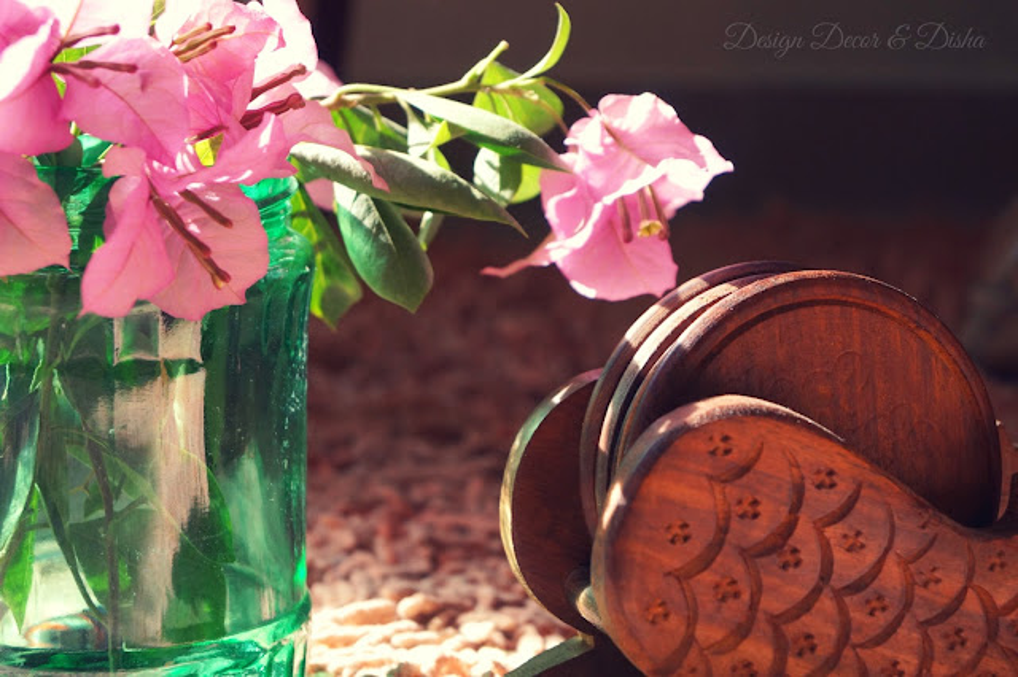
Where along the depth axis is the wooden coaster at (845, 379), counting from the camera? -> 19.0 inches
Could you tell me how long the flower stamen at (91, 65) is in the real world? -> 0.7 inches
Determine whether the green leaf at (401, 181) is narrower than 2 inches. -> yes
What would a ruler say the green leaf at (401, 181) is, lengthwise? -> 2.4 inches
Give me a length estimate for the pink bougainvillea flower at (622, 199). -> 2.1 inches
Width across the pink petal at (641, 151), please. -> 1.0 inches
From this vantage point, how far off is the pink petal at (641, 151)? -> 19.1 inches
